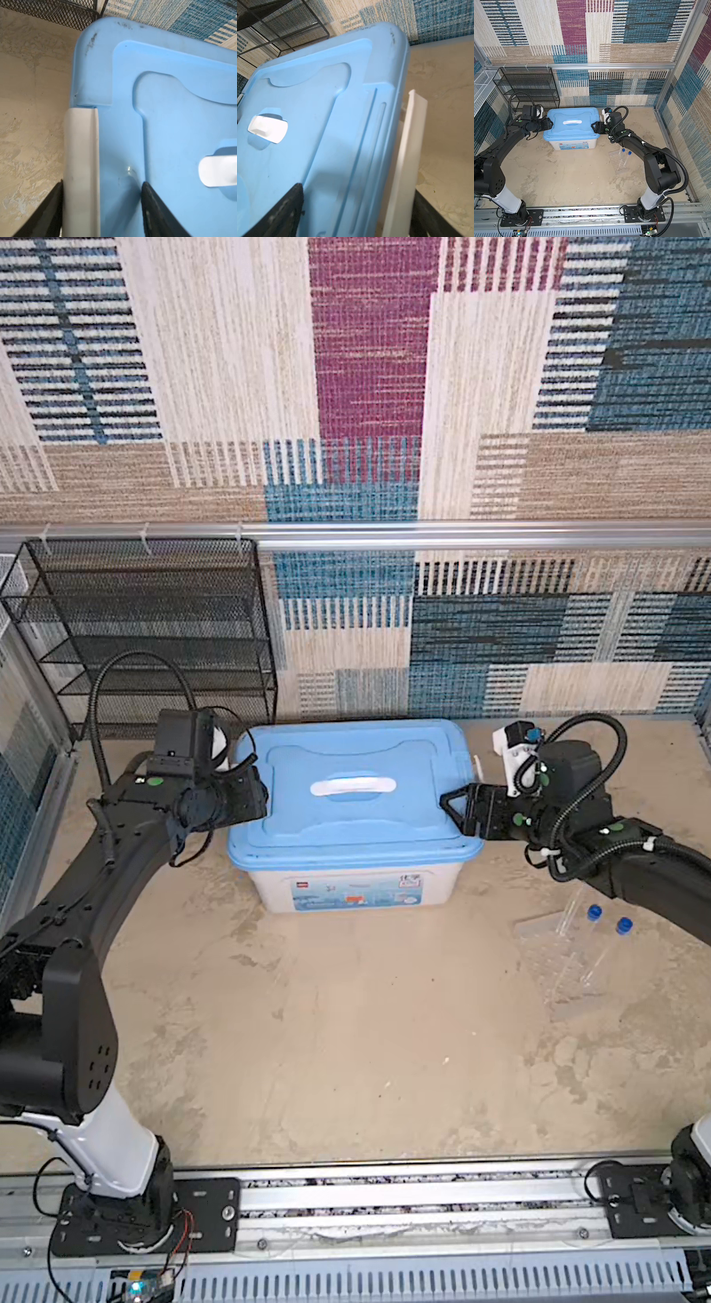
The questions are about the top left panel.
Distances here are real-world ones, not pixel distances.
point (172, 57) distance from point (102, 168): 11.4 centimeters
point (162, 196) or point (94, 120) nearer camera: point (94, 120)
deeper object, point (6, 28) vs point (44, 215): point (6, 28)
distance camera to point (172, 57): 13.2 centimeters
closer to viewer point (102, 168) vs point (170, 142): point (102, 168)
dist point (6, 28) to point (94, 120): 29.5 centimeters
